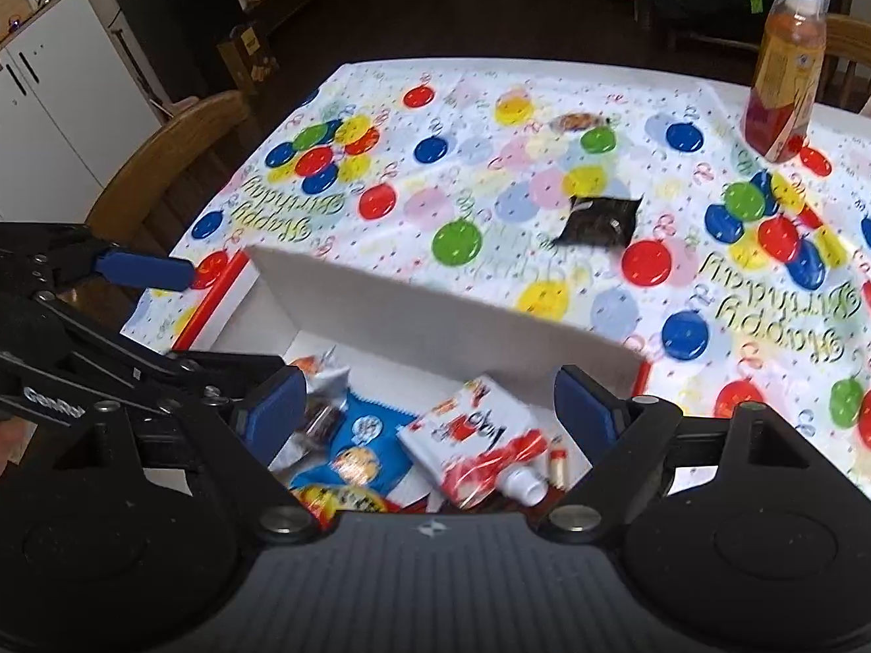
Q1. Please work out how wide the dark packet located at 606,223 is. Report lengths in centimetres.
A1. 4.0 cm

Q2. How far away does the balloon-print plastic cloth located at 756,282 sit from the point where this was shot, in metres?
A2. 0.343 m

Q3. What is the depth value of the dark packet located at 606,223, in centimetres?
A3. 37.9 cm

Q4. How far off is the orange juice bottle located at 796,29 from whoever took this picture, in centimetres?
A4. 31.2 cm

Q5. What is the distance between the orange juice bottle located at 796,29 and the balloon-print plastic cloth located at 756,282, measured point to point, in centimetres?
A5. 23.1 cm

